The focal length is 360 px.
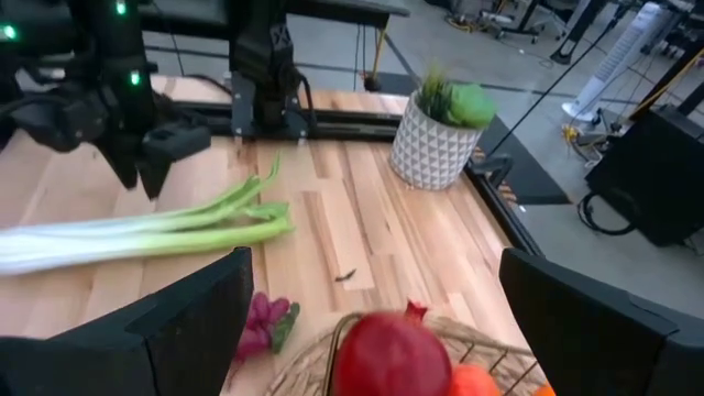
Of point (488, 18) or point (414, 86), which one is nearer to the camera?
point (414, 86)

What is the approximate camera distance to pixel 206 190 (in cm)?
50.6

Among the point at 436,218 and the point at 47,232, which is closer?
the point at 47,232

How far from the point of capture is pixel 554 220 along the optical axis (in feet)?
6.57

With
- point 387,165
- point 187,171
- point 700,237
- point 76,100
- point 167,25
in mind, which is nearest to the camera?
point 76,100

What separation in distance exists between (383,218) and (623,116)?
10.773 ft

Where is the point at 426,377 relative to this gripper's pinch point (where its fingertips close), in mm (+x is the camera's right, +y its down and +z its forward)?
(36, 90, 107)

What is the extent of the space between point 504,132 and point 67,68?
2.74 m

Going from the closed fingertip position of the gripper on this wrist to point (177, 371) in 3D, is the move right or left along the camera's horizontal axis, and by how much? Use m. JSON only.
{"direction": "left", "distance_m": 0.043}

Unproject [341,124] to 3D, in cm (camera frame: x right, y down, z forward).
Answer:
(-1.5, -14.3, 68.2)

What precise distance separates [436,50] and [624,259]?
250.0 cm

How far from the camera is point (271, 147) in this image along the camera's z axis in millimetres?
602

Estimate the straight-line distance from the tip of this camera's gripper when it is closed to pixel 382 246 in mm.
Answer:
405

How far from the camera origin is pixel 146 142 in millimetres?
316

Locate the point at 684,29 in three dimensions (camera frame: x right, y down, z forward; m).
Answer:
(2.200, -1.120, 2.332)

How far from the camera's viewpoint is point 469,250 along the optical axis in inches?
21.43

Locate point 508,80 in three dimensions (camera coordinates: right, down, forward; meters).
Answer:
(1.523, -1.137, 3.394)

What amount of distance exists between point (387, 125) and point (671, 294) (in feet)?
6.51

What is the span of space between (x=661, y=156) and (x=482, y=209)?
200.8 centimetres

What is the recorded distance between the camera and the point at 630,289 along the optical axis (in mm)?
1744

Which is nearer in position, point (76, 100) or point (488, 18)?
point (76, 100)

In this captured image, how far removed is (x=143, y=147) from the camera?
0.32 meters

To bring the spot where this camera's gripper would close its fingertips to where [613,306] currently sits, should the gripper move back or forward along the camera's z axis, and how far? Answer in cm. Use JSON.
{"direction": "back", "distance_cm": 4.0}

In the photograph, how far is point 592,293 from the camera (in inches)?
2.97

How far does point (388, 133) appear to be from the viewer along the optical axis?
69.2 centimetres

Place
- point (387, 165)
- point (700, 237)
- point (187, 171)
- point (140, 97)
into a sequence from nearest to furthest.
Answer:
point (140, 97), point (187, 171), point (387, 165), point (700, 237)

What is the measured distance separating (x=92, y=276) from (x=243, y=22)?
390 mm
